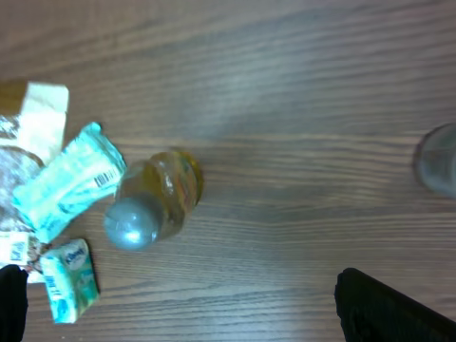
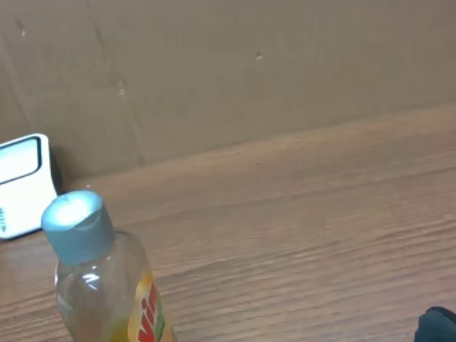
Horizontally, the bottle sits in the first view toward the right.
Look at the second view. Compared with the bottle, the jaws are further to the right in the image.
